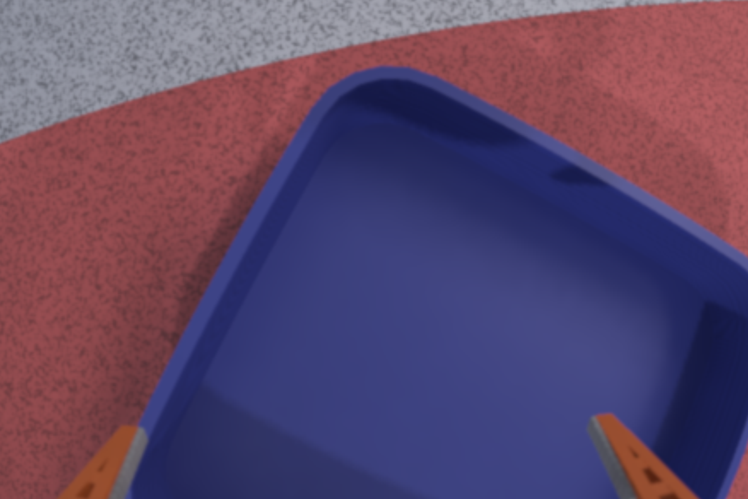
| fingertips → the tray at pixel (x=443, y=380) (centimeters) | 7.8 |
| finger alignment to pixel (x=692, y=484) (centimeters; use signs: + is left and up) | -12.1, -6.6 |
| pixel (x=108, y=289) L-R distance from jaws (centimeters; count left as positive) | +9.6 |
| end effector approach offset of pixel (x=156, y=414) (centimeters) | 2.5 |
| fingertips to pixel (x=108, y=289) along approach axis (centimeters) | 7.9 |
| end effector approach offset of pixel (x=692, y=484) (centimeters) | 2.4 |
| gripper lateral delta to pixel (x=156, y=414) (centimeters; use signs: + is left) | +6.1 |
